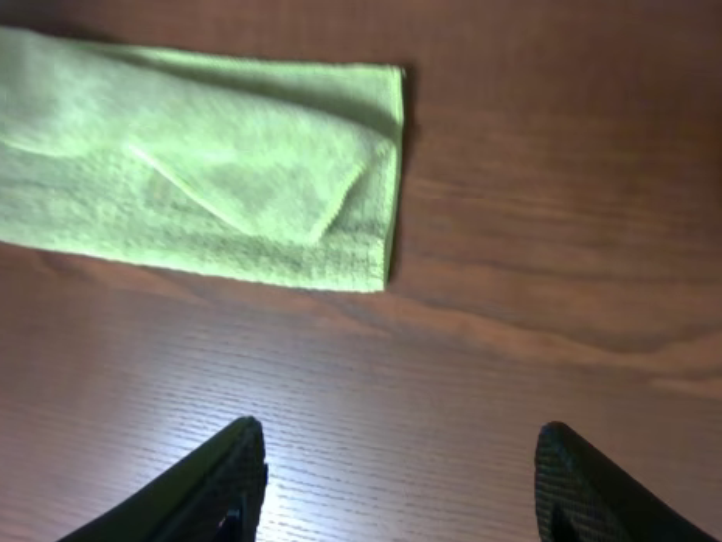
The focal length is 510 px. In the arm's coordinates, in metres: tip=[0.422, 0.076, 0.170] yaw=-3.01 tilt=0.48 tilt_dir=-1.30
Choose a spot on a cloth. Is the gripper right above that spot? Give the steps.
Cloth: at (201, 163)
Spot straight below the gripper: (422, 357)
Error right in the image ≈ -0.122 m
Error up in the image ≈ 0.105 m
Image right, in the arm's axes = (cos(yaw), sin(yaw)) = (cos(-3.01), sin(-3.01)) = (-0.991, -0.131)
Image up, in the arm's axes = (-sin(yaw), cos(yaw)) = (0.131, -0.991)
Move = error right × image right + error up × image up = -0.122 × (-0.991, -0.131) + 0.105 × (0.131, -0.991) = (0.135, -0.088) m
Target = tip + move = (0.422, 0.076) + (0.135, -0.088) = (0.557, -0.012) m
Length of the move = √(0.135² + (-0.088)²) = 0.161 m
Lined up (within 0.02 m)? 0.161 ≥ 0.02, so no
